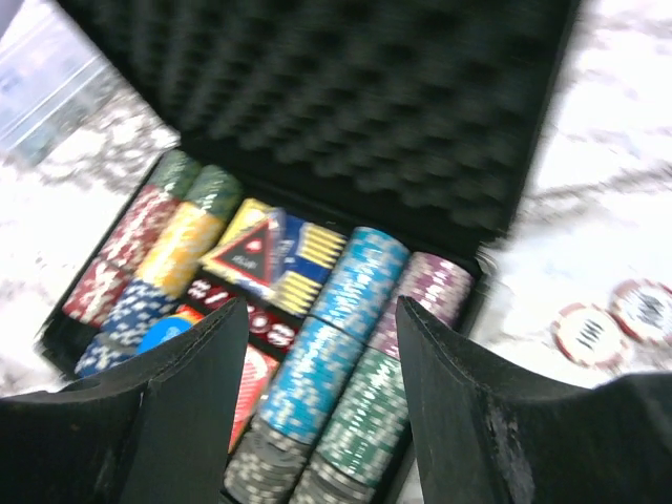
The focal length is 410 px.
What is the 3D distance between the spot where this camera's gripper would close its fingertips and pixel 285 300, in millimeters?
142

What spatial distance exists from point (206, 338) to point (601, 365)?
0.247 metres

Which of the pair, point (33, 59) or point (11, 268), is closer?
point (11, 268)

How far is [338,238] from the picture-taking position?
0.295 m

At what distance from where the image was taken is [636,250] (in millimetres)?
268

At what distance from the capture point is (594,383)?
0.808 feet

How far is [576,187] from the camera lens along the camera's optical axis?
0.964 ft

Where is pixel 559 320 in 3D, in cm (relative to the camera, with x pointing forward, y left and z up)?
(26.5, -14.3, -4.3)

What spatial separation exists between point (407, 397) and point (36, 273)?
1.369 ft

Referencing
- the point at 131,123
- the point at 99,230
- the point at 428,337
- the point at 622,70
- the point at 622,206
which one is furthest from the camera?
the point at 131,123

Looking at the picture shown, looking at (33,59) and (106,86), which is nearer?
(106,86)

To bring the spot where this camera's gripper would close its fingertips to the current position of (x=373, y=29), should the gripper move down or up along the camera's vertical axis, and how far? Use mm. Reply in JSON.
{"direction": "up", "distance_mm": 108}

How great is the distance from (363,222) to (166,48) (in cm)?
16.7

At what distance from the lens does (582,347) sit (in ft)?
0.839

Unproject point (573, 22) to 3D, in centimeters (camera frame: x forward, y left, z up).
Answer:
(11.3, -6.5, 6.4)

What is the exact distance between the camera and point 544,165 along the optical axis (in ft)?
1.005

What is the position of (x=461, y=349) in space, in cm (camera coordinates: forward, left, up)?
(9.4, -2.8, -2.2)

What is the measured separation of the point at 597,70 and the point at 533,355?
23.4 centimetres

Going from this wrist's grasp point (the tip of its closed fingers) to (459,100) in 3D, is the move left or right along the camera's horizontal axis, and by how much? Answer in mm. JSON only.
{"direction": "right", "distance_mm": 56}

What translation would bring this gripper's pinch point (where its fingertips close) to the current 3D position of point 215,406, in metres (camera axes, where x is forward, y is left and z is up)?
(-0.042, 0.026, -0.020)

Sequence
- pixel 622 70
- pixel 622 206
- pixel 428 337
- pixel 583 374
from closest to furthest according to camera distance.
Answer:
pixel 428 337 < pixel 583 374 < pixel 622 206 < pixel 622 70

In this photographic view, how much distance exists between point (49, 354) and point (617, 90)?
48.4cm

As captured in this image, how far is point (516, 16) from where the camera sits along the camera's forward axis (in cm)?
12.3

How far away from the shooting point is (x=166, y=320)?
29.4 cm

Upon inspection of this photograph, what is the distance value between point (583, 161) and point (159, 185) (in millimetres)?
328

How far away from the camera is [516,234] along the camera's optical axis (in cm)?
29.2

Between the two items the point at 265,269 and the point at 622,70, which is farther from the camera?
the point at 622,70
